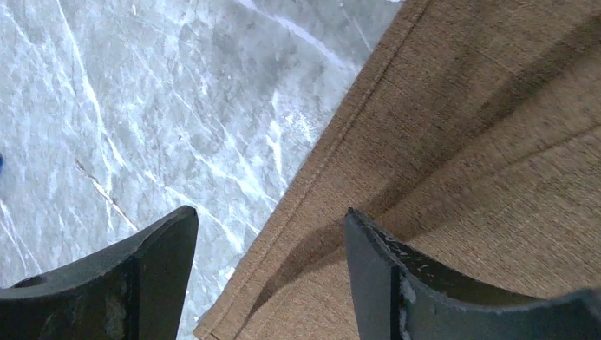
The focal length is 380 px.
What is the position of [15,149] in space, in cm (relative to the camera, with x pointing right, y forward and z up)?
(-25.4, 32.0, 1.8)

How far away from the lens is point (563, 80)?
0.422ft

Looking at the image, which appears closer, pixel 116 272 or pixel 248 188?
pixel 116 272

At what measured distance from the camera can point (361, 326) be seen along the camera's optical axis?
0.115 m

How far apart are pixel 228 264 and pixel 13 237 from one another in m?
0.296

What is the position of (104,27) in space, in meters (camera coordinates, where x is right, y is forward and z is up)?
(-0.119, 0.221, 0.087)

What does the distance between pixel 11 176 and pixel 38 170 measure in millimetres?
55

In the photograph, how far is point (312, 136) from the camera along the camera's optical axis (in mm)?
180

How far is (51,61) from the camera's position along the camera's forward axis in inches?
10.04

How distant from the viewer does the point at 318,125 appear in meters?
0.176

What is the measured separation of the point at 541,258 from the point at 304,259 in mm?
109

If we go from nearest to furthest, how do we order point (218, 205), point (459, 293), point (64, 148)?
point (459, 293) < point (218, 205) < point (64, 148)

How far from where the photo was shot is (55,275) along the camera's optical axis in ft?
0.255

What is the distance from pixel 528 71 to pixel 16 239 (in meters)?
0.466

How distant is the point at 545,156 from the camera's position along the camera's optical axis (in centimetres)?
13.8

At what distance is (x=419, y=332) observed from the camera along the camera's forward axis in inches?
2.65

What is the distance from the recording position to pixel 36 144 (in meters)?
0.299

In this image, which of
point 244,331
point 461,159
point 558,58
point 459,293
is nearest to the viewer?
point 459,293

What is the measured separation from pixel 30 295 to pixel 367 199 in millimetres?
139

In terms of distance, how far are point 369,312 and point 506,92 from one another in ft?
0.305

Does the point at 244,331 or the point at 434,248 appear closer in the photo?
the point at 434,248

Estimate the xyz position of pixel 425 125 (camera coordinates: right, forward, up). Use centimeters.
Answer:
(5.1, 15.4, 1.8)

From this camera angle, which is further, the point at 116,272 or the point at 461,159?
the point at 461,159
